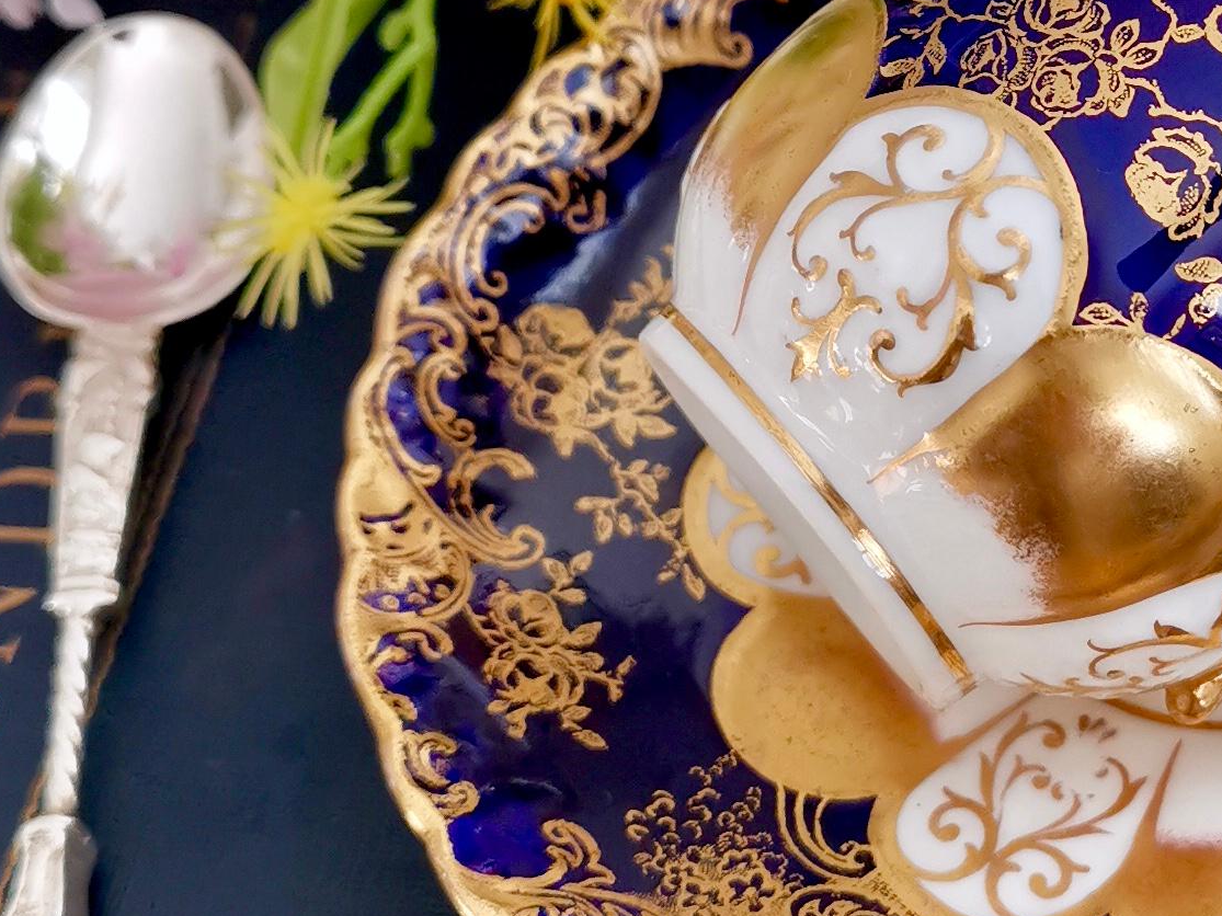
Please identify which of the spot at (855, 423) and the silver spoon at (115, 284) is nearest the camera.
The spot at (855, 423).
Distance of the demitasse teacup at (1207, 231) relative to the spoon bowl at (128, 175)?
Roughly 0.095 meters.
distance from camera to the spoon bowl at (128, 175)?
Roughly 0.274 meters.
